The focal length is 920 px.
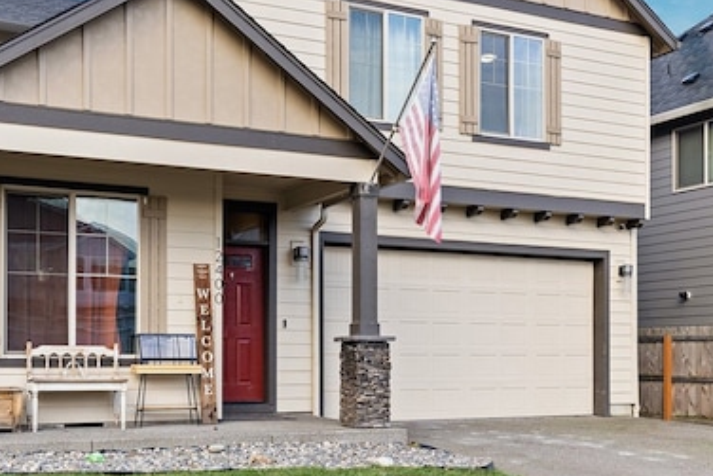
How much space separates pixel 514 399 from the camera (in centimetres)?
1284

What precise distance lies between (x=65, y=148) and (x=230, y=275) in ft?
10.2

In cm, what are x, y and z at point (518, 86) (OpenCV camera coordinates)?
(221, -209, 1280)

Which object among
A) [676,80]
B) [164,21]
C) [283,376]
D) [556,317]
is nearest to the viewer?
[164,21]

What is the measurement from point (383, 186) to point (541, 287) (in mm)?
4034

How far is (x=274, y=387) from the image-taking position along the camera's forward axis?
1071 cm

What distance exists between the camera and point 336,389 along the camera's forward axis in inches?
441

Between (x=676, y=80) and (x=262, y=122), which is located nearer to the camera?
(x=262, y=122)

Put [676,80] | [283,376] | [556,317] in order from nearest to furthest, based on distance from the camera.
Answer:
1. [283,376]
2. [556,317]
3. [676,80]

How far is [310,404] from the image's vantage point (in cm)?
1101

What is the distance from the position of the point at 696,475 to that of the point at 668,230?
8208mm

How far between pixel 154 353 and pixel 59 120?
2751mm

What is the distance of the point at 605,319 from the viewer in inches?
530

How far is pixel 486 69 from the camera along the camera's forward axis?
12.5 meters

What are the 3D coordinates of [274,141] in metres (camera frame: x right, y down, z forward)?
(-0.82, -0.96, 9.03)

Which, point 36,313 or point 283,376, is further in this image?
point 283,376

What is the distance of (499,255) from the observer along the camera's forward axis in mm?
12721

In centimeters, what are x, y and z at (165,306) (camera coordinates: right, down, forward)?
(-204, 73, 971)

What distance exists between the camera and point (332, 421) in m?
9.99

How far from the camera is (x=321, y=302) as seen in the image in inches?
439

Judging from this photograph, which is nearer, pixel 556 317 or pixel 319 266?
pixel 319 266

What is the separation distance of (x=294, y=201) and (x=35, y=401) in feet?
12.4

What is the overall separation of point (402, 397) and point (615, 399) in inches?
139
